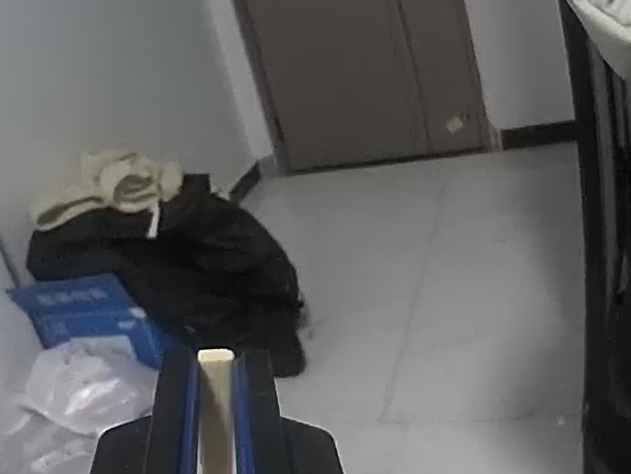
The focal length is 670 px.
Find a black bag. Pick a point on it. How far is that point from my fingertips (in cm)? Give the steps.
Where the fingertips would meet: pixel (223, 379), depth ~ 12.9 cm
Black bag: pixel (214, 279), depth ~ 134.5 cm
Forward = object depth - fingertip depth = 134.5 - 12.9 = 121.6 cm
Right of the fingertips ~ -0.7 cm
Down from the fingertips ~ 13.2 cm
Distance = sqrt(forward**2 + right**2 + down**2) = sqrt(121.6**2 + (-0.7)**2 + 13.2**2) = 122.3 cm
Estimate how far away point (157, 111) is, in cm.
205.4
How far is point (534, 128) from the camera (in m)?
2.220
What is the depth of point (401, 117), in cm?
242.4
